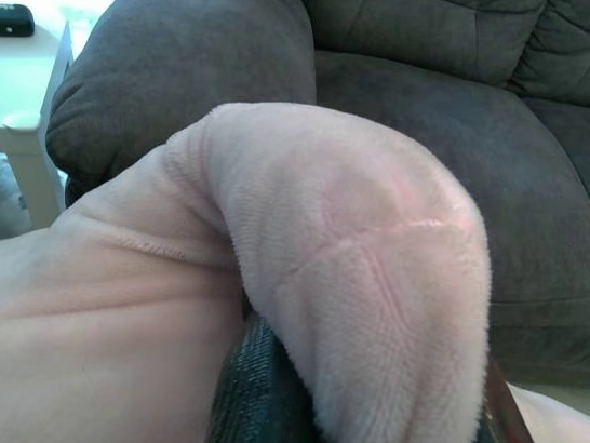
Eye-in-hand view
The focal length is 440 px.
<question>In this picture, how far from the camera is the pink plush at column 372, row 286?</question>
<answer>Maybe 0.055 m.</answer>
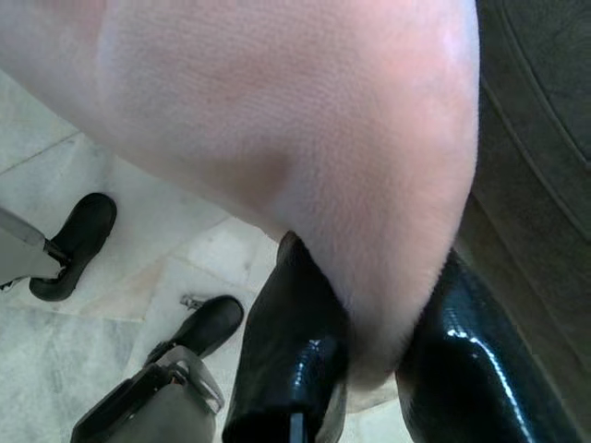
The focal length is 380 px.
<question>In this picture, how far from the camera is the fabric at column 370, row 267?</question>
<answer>Maybe 0.058 m.</answer>
